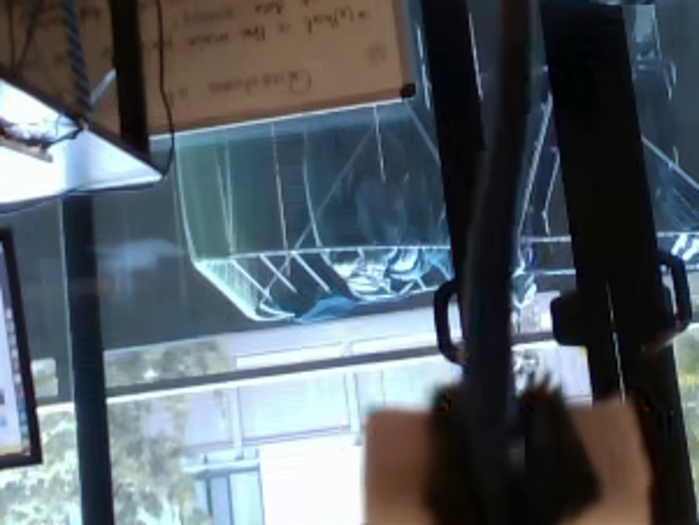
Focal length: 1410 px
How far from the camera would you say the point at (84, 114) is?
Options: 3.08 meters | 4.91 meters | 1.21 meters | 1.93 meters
1.93 meters
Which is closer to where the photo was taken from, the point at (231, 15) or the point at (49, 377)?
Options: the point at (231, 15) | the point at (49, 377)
the point at (231, 15)
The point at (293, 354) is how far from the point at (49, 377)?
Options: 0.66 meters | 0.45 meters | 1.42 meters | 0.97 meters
0.45 meters
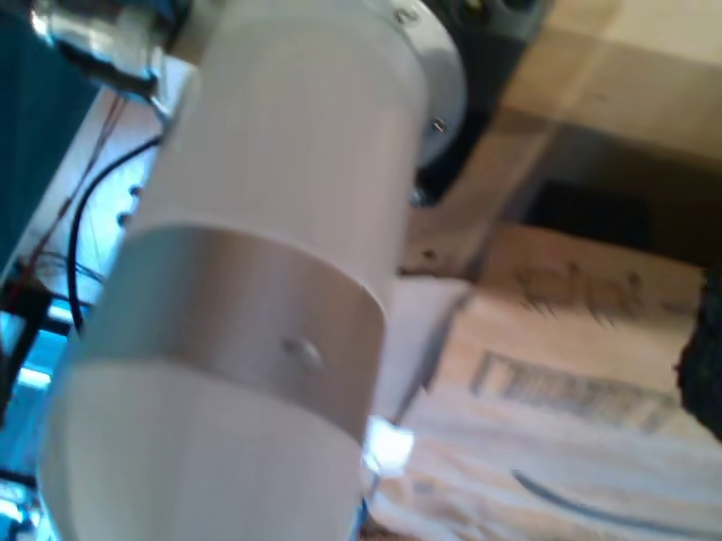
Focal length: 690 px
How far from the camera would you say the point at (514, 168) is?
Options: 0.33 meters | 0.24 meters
0.33 meters
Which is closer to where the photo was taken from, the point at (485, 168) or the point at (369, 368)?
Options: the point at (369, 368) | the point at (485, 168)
the point at (369, 368)
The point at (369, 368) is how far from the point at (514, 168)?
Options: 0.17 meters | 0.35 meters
0.17 meters
